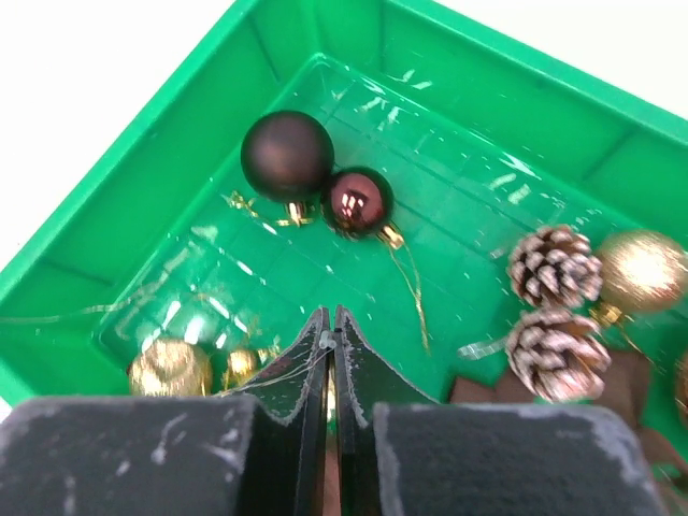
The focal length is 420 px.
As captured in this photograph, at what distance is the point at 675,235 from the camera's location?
0.659 feet

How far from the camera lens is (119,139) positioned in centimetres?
19.0

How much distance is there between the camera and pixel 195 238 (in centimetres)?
23.7

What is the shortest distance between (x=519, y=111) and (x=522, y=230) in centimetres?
5.9

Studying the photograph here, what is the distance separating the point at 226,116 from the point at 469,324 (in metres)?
0.168

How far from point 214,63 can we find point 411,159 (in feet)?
0.367

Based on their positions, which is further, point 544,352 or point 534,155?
point 534,155

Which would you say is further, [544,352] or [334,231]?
[334,231]

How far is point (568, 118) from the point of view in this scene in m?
0.185

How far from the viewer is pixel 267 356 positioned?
214 mm

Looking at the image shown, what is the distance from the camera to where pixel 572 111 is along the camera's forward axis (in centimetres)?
18.0

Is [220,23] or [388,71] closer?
[220,23]

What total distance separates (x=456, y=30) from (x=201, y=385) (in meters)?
0.197

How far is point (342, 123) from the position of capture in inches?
9.65

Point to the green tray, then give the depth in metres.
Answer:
[130,183], 0.200 metres

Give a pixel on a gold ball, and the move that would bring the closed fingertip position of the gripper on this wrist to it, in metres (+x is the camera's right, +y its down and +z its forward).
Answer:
[642, 272], offset (0.131, -0.015, 0.028)

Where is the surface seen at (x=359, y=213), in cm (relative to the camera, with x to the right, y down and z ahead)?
(0.7, -2.3, 20.0)

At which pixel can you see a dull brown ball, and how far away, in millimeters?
[287, 156], 199 millimeters

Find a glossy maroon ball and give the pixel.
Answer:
[357,200]

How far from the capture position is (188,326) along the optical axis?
0.740ft

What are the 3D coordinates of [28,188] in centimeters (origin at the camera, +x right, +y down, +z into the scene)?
(-19.7, -4.6, 26.0)
